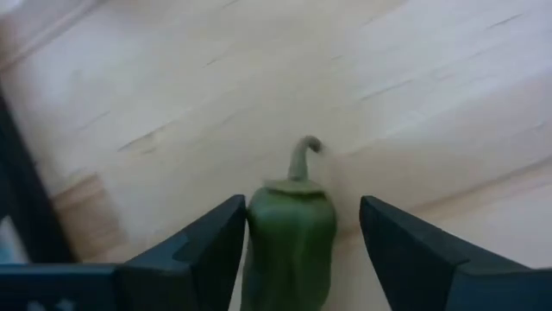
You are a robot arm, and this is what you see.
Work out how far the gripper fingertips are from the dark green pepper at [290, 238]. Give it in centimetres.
1.4 centimetres
